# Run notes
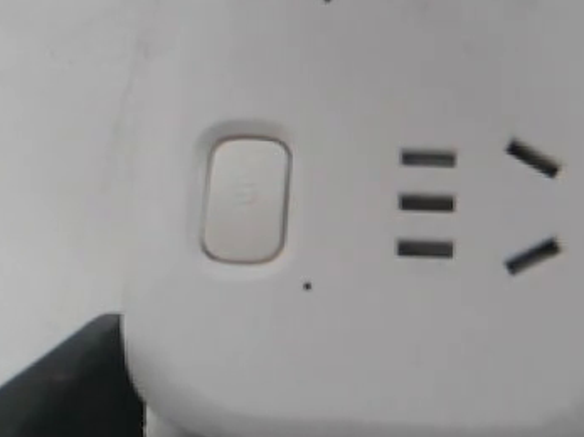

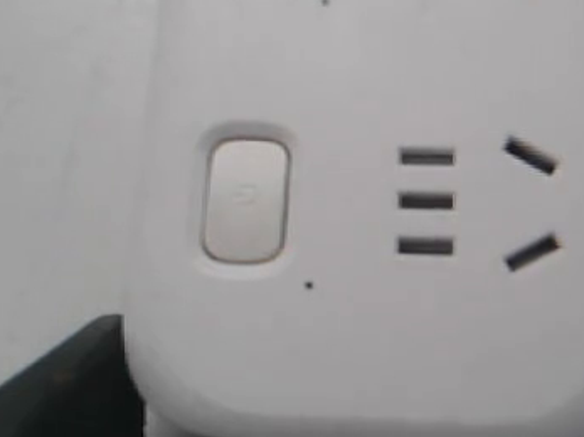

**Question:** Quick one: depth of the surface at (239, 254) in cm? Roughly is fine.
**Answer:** 10 cm

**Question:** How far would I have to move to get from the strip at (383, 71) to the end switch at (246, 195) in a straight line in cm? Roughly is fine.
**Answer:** 2 cm

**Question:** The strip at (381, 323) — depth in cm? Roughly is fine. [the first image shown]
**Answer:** 10 cm

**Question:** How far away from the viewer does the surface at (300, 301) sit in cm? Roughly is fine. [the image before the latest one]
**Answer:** 10 cm

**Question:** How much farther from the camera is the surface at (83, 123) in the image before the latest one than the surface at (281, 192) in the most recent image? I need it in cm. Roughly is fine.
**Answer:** 5 cm

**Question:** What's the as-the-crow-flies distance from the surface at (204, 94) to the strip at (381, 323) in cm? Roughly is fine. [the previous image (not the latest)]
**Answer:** 4 cm

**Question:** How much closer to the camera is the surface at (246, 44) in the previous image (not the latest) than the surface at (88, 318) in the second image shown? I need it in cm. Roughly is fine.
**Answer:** 4 cm

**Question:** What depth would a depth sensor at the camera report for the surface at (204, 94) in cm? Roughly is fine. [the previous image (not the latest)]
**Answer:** 11 cm

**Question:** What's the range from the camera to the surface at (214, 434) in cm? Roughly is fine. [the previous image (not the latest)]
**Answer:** 10 cm

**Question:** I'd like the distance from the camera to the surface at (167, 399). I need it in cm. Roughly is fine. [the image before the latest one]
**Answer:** 10 cm

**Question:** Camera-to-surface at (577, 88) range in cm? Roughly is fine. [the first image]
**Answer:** 10 cm

